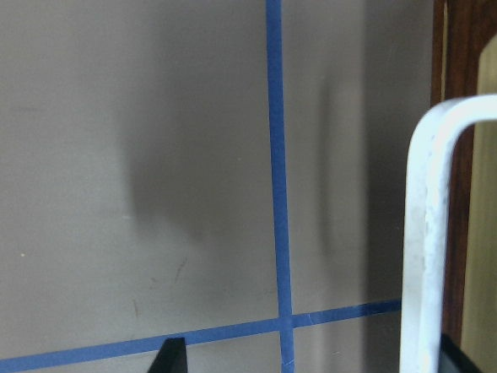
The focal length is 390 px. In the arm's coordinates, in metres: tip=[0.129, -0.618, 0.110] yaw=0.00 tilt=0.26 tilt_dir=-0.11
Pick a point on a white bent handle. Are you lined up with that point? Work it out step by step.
White bent handle: at (437, 131)
Spot straight below the gripper: (248, 263)
Gap right in the picture ≈ 0.041 m
Gap up in the picture ≈ 0.085 m
Picture right, in the arm's axes = (cos(yaw), sin(yaw)) = (cos(0.00), sin(0.00)) = (1.000, 0.000)
Picture up, in the arm's axes = (-sin(yaw), cos(yaw)) = (0.000, 1.000)
Move = gap right × picture right + gap up × picture up = 0.041 × (1.000, 0.000) + 0.085 × (0.000, 1.000) = (0.041, 0.085) m
New position = tip + move = (0.129, -0.618) + (0.041, 0.085) = (0.170, -0.533) m
Length of the move = √(0.041² + 0.085²) = 0.094 m
Lined up (within 0.02 m)? 0.094 ≥ 0.02, so no
